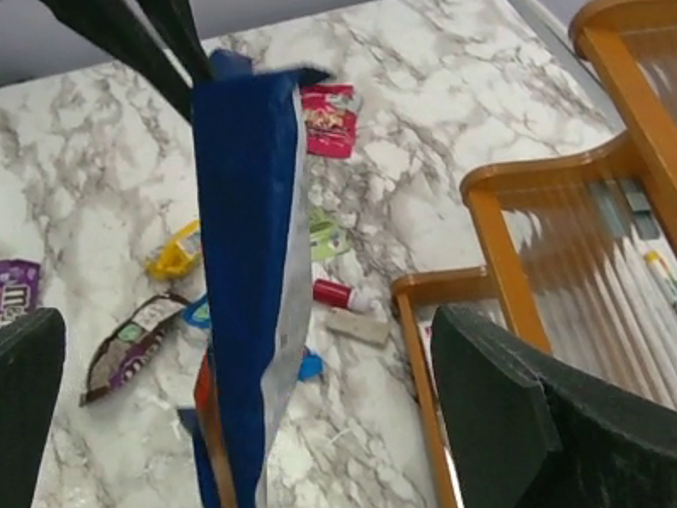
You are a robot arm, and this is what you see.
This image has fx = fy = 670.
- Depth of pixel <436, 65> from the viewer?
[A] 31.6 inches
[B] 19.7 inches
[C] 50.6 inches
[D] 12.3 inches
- [A] 31.6 inches
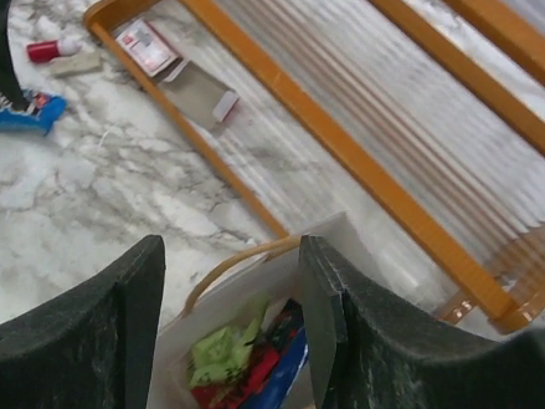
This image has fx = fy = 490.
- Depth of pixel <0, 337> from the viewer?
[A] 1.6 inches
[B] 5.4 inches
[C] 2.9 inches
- [C] 2.9 inches
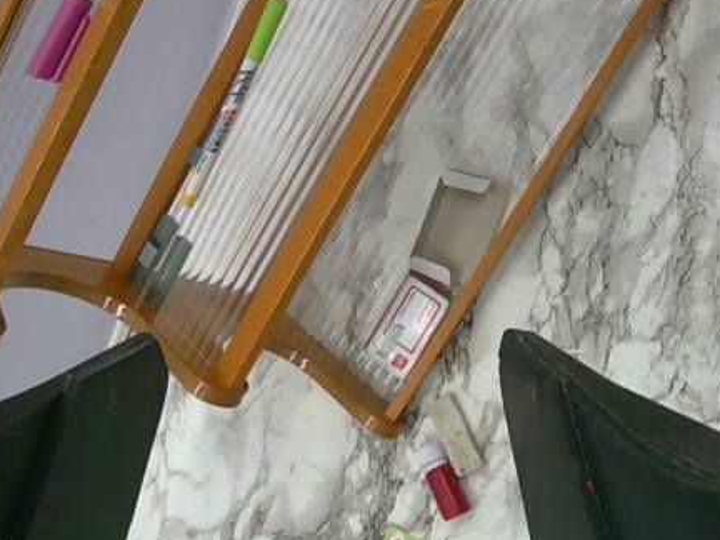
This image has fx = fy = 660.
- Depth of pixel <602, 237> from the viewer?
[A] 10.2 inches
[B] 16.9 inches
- [B] 16.9 inches
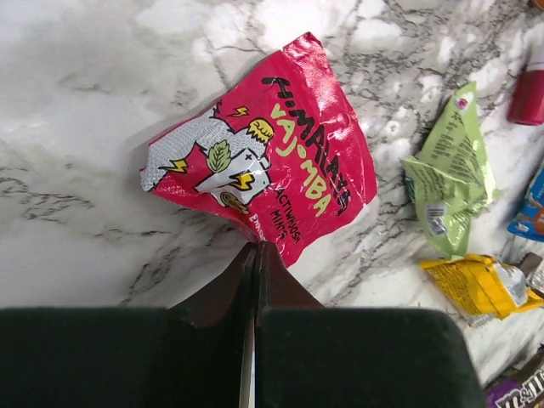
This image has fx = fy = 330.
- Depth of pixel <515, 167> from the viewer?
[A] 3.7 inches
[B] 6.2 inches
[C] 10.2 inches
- [C] 10.2 inches
